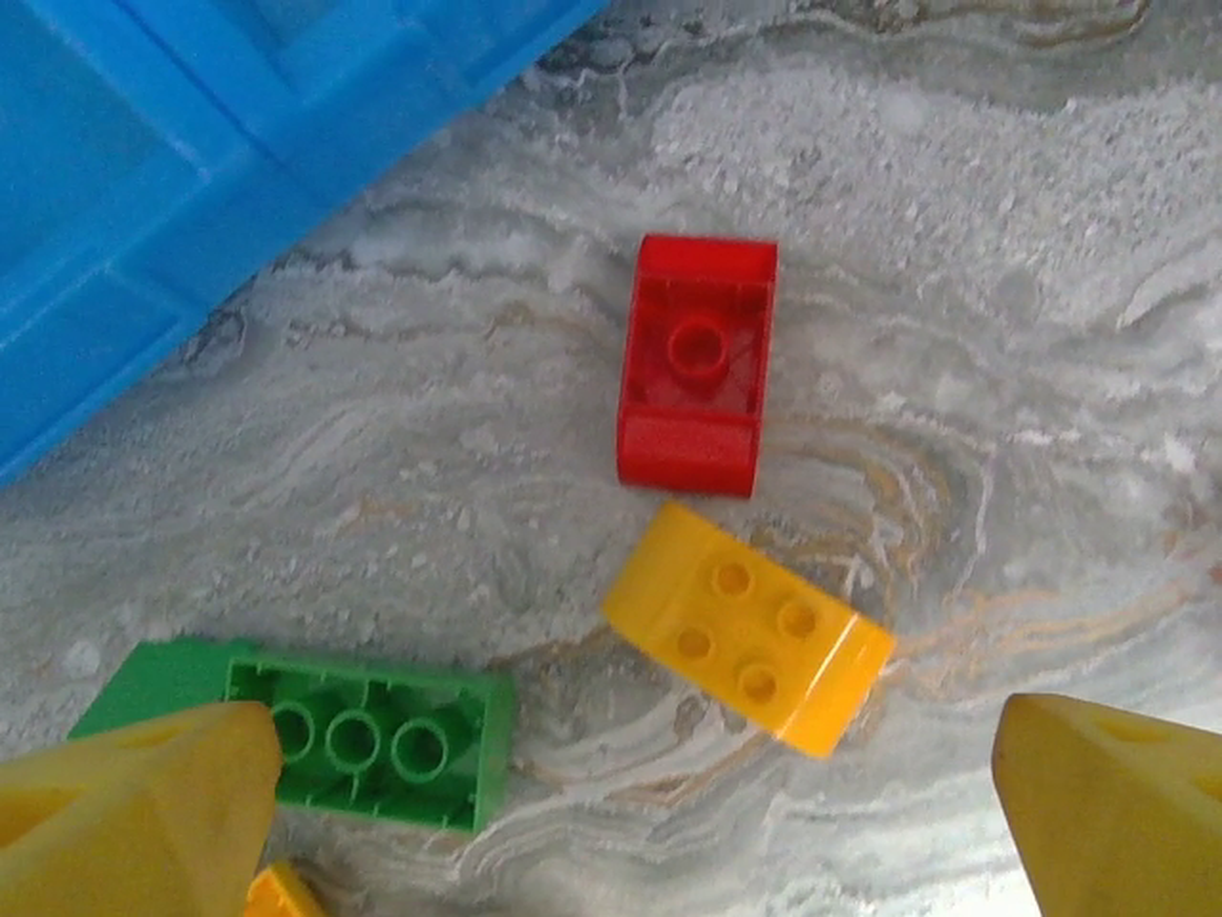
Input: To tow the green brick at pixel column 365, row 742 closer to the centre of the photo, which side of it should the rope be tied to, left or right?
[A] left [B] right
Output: [B]
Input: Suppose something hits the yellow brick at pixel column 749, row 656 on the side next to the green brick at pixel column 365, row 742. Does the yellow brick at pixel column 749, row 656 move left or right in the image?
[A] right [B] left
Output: [A]
